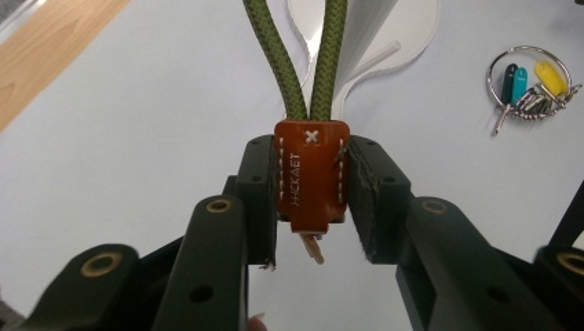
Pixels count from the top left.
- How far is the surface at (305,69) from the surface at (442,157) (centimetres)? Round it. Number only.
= 17
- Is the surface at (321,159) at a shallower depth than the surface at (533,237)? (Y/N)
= Y.
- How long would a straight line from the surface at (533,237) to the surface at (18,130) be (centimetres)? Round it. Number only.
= 53
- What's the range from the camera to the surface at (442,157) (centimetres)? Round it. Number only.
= 32
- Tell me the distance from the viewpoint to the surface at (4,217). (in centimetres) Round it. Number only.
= 27
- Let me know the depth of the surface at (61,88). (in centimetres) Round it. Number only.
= 29
